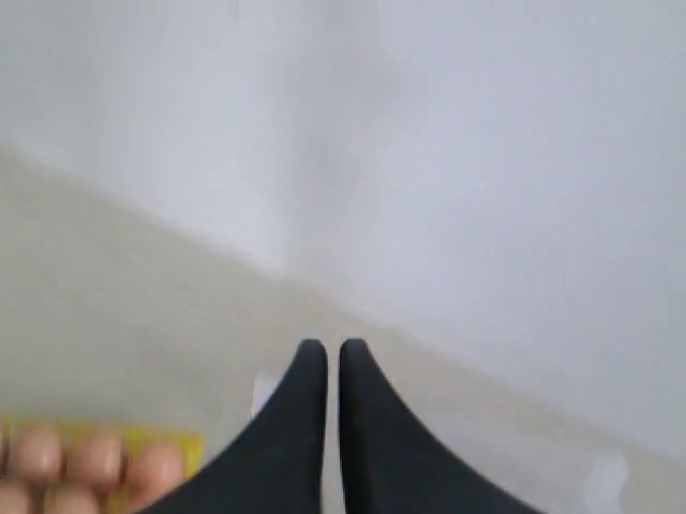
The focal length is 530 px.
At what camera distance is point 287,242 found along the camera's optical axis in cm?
72.1

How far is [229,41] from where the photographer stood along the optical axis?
0.64 metres

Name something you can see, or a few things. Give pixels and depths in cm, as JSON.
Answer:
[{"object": "tray", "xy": [184, 440], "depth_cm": 54.1}, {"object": "eggs", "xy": [97, 459], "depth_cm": 43.7}]

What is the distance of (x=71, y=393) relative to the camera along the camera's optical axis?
58.3 cm

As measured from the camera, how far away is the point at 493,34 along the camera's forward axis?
0.51m

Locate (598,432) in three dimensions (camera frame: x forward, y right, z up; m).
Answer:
(0.625, 0.301, -0.231)

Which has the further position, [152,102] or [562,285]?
[152,102]

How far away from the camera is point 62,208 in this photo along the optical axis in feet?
2.94

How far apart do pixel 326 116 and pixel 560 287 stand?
325 millimetres

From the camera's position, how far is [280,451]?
75mm

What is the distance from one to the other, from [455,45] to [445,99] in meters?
0.05

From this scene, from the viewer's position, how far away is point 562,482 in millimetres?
573

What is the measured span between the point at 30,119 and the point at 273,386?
58.0 centimetres

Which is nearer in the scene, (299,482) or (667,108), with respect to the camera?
(299,482)

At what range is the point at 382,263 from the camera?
66.4 cm

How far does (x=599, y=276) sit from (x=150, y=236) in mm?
655

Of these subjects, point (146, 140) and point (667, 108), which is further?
point (146, 140)

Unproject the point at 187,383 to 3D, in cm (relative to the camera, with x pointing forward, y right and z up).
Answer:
(61.9, -18.0, -17.3)
